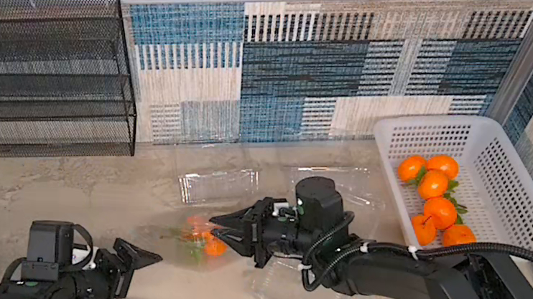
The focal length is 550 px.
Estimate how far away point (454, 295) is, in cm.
53.8
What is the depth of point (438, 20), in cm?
104.1
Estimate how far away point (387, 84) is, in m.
1.160
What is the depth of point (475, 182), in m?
1.145
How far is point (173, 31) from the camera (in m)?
1.052
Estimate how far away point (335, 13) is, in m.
1.023
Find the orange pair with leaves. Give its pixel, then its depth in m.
(413, 168), 1.109 m
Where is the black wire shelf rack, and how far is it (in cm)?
(29, 76), 112.5 cm
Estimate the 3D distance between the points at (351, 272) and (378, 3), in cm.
55.9
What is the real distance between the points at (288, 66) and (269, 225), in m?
0.422
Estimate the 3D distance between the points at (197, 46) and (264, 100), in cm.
20.1
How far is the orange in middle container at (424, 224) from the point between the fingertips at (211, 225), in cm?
41.8
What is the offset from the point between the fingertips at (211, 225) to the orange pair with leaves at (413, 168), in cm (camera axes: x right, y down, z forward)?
41.3, -10.8, 19.2
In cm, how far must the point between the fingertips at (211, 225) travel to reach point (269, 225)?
11.1
